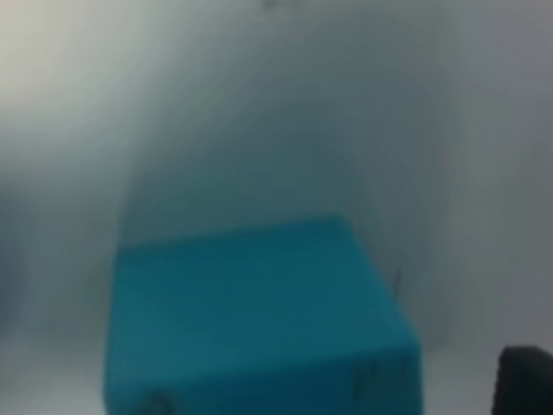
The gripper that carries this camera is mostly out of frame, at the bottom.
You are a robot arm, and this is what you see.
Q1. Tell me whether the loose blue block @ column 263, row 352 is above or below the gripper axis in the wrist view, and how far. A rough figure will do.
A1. 2 cm up

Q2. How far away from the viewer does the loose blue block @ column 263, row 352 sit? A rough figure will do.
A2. approx. 9 cm

